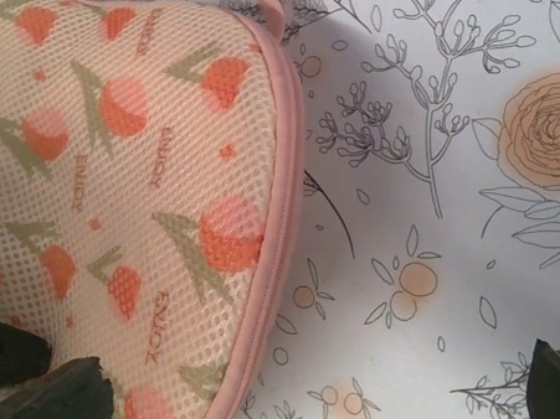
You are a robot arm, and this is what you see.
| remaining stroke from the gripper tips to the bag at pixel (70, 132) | 12.8 centimetres |
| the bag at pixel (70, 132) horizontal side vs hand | left |
